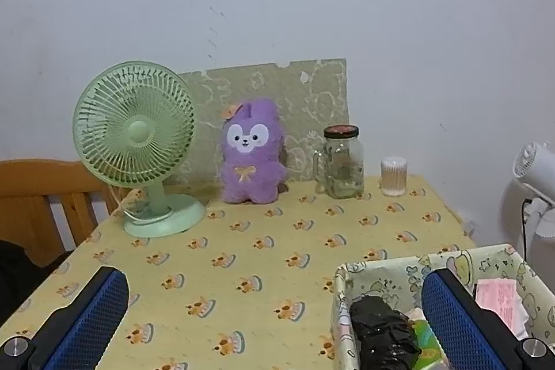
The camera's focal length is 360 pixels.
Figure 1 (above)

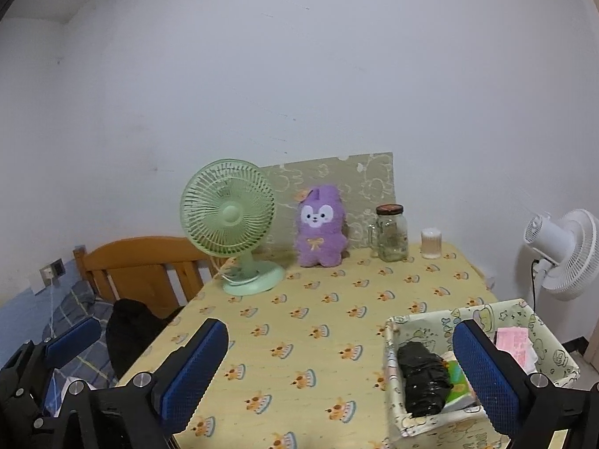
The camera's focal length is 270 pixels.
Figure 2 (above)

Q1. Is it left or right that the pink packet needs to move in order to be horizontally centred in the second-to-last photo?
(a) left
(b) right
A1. a

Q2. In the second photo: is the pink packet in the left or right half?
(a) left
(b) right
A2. b

